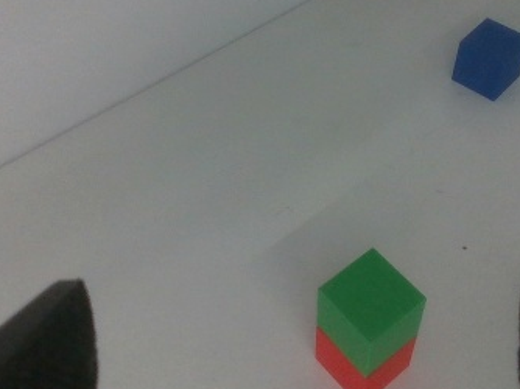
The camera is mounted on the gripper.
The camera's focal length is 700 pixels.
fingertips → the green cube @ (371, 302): 0.33 m
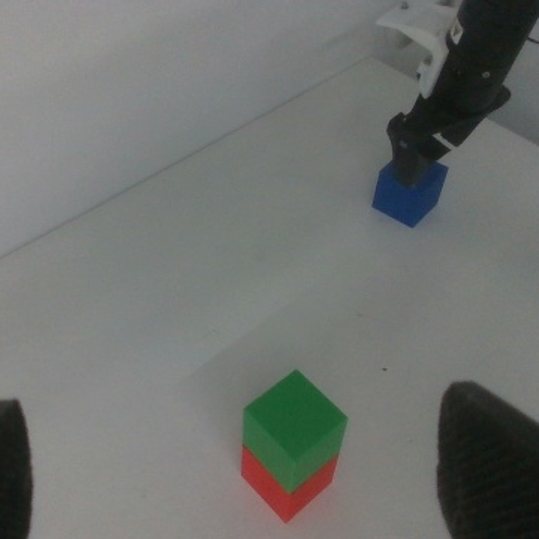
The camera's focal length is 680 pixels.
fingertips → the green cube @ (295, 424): 0.33 m
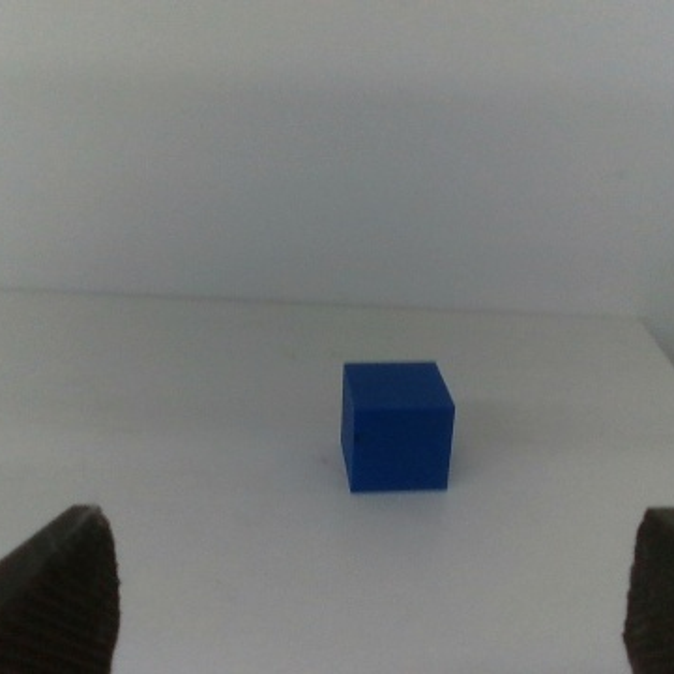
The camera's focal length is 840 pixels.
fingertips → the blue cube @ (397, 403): 0.30 m
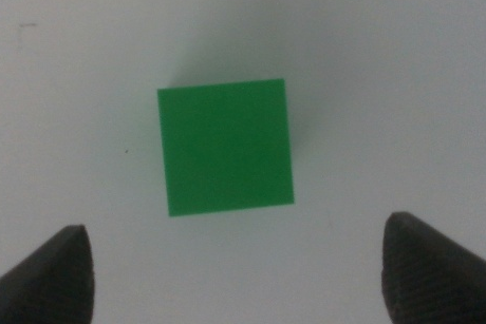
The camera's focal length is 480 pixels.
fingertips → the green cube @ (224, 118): 0.07 m
